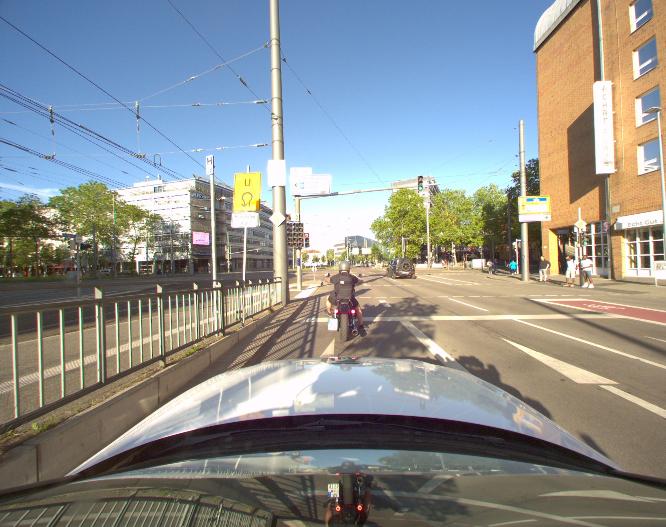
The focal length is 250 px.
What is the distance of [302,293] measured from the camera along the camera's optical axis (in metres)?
12.4

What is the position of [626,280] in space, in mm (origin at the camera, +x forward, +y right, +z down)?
(14764, 17106, 1091)

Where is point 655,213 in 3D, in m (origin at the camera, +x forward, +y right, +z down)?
(13.58, 17.35, -2.58)

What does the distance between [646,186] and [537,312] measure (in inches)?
574

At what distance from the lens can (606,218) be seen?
16.4 metres

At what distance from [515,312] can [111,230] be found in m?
65.4

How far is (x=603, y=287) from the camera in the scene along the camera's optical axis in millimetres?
13000

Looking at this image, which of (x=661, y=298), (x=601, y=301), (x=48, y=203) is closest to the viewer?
(x=601, y=301)

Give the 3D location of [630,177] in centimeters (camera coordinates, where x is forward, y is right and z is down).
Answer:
(1488, 1749, -494)

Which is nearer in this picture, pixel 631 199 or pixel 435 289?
pixel 435 289

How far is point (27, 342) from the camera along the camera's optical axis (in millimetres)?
4227

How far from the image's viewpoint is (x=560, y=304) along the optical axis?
8.64 meters

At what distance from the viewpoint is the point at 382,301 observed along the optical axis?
9852 mm

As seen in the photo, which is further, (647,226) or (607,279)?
(607,279)

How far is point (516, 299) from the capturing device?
32.9 feet

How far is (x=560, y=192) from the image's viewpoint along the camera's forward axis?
19.7 metres

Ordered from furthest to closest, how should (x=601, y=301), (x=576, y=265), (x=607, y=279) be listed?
1. (x=607, y=279)
2. (x=576, y=265)
3. (x=601, y=301)

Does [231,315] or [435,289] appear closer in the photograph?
[231,315]

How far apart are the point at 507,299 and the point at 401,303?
4351 millimetres

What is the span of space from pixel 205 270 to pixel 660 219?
8221 cm

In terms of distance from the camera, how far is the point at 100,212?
4934 cm

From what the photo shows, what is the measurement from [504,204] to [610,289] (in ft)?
192

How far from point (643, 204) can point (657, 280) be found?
4.27m
